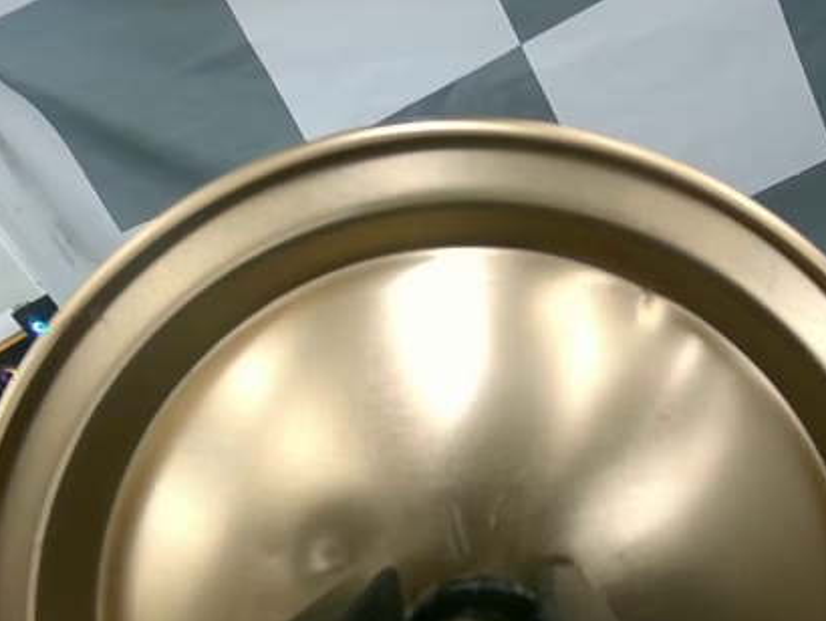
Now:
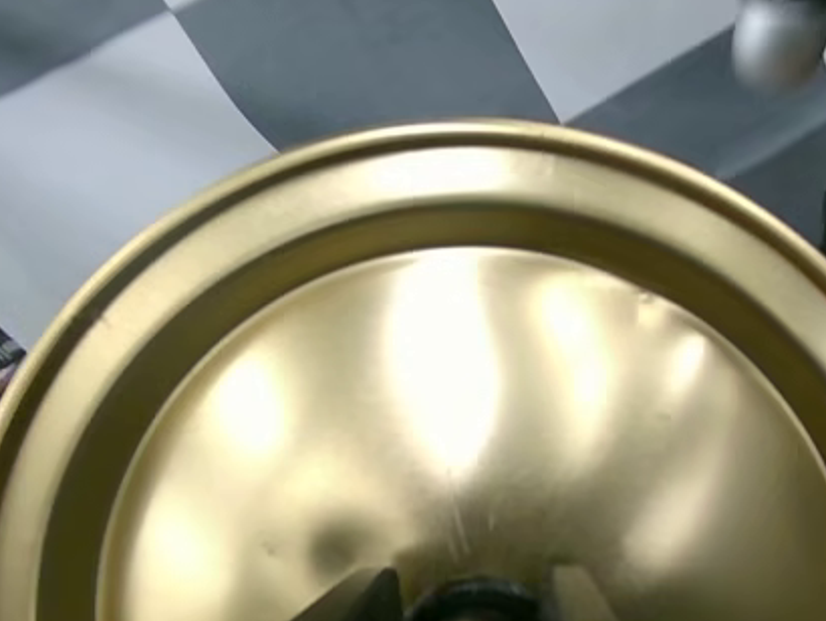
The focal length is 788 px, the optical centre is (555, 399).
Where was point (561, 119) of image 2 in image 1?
hidden
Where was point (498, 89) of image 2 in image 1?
hidden
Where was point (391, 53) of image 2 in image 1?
hidden
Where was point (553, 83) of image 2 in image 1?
hidden
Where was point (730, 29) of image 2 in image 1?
[774, 185]
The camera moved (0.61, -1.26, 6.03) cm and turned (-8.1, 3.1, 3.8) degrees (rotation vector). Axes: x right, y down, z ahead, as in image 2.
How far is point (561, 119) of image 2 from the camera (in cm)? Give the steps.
In image 1: hidden, so can't triangulate
Depth by eye ≈ 48.6 cm
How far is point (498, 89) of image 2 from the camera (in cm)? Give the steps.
In image 1: hidden, so can't triangulate
Depth by eye ≈ 47.3 cm
